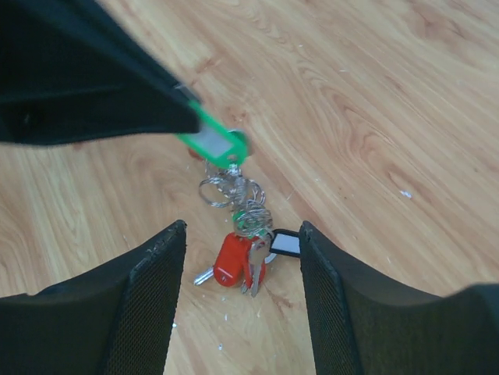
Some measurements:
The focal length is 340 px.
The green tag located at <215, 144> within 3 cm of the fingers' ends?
nope
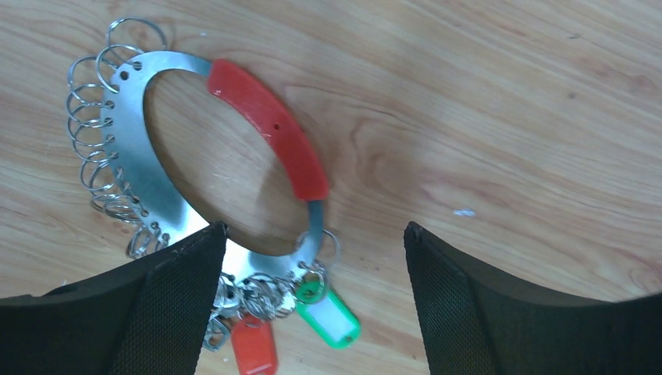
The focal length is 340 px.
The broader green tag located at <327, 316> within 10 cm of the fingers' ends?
yep
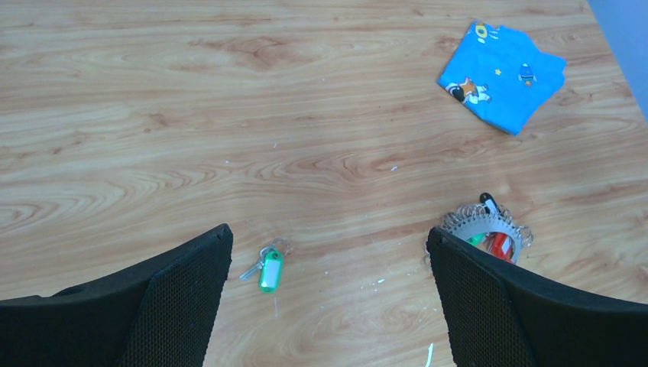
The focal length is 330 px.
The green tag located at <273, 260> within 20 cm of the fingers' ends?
nope
